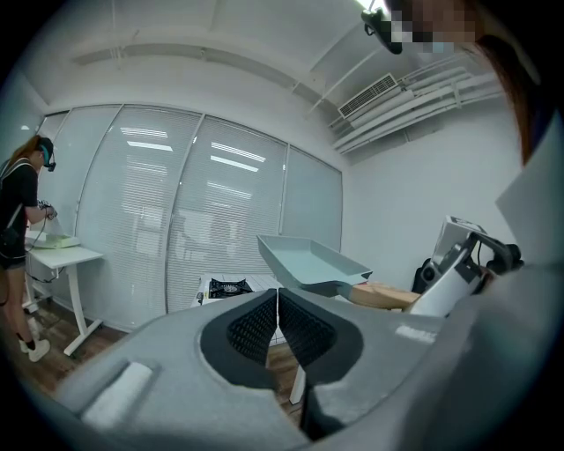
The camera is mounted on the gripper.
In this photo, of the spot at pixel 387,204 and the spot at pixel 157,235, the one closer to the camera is the spot at pixel 157,235.
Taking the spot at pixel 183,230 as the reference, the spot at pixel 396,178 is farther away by 0.39 m.
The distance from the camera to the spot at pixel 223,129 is 1.19 m.
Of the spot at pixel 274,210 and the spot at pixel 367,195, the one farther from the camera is the spot at pixel 367,195.
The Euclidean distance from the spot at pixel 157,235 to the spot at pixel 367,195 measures 2.50 m.
